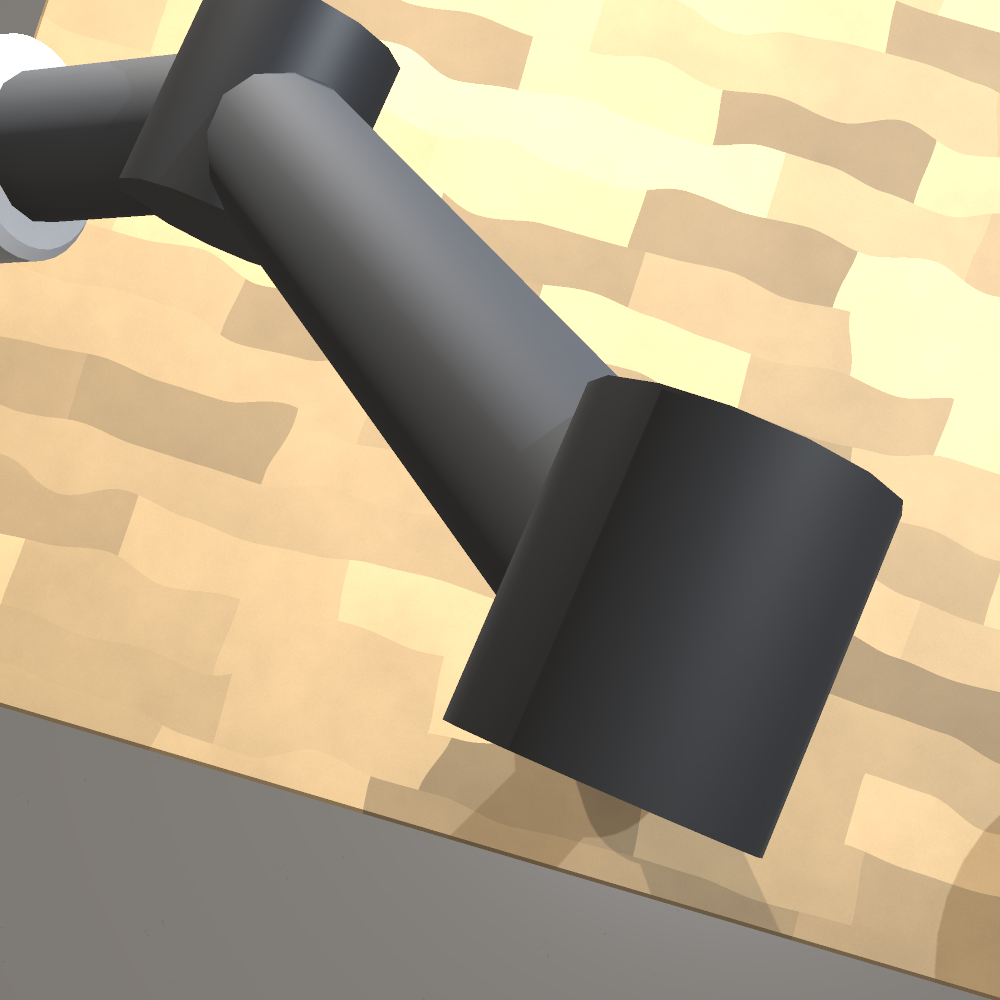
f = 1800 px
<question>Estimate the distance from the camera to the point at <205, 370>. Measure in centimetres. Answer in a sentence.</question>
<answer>The point at <205, 370> has a depth from the camera of 86.6cm.</answer>
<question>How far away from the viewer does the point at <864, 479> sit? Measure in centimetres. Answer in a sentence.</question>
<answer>From the lens, the point at <864, 479> is about 26.0cm away.</answer>
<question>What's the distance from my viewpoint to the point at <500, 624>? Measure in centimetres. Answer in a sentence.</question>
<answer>The camera's distance to the point at <500, 624> comes out to 26.7cm.</answer>
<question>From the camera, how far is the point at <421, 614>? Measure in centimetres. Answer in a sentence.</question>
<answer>The camera's distance to the point at <421, 614> comes out to 85.1cm.</answer>
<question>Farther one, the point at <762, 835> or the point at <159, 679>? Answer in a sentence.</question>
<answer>Of the point at <762, 835> and the point at <159, 679>, the more distant from the viewpoint is the point at <159, 679>.</answer>
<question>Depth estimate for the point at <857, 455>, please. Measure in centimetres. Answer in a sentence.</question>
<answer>Relative to the camera, the point at <857, 455> sits at a depth of 86.0cm.</answer>
